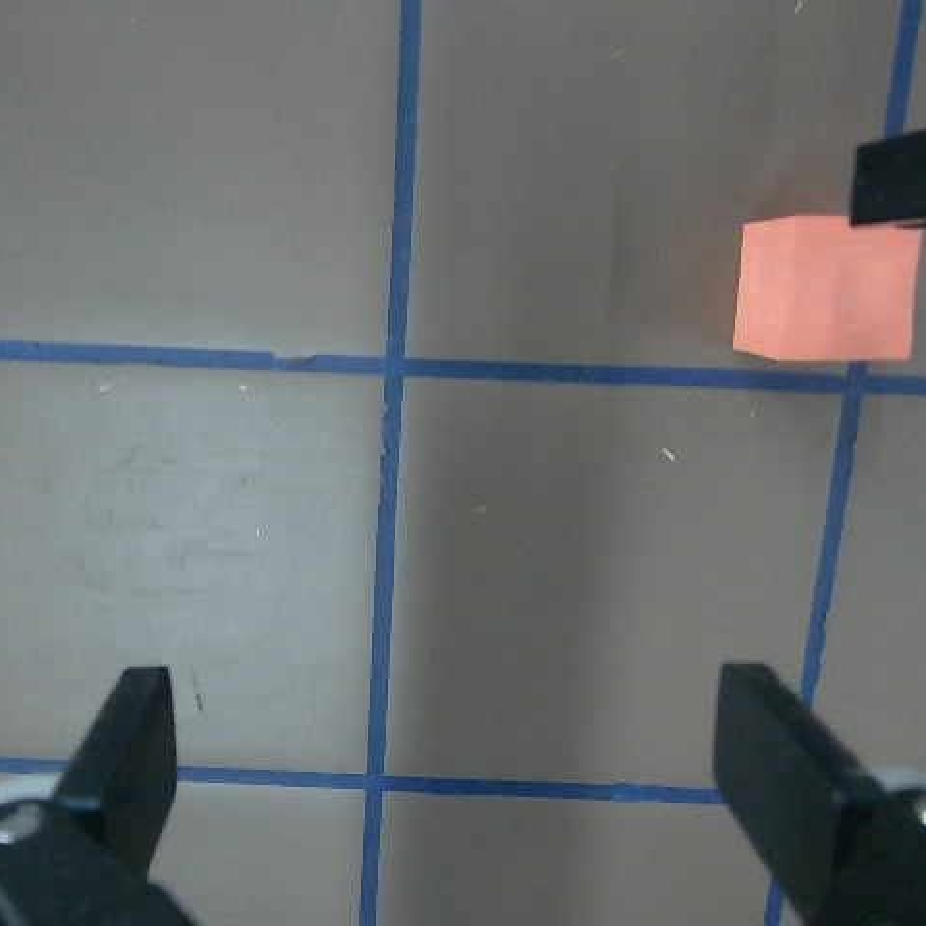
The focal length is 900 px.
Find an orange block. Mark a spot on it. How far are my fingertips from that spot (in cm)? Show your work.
Where the fingertips would meet: at (443, 679), depth ~ 15.9 cm
Orange block: at (828, 288), depth ~ 40.8 cm
Ahead = object depth - fingertip depth = 40.8 - 15.9 = 24.9 cm
Right of the fingertips ~ 19.2 cm
Down from the fingertips ~ -11.6 cm
Distance = sqrt(ahead**2 + right**2 + down**2) = sqrt(24.9**2 + 19.2**2 + (-11.6)**2) = 33.5 cm
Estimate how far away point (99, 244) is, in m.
0.465
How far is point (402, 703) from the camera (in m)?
0.514
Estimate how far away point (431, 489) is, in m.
0.487
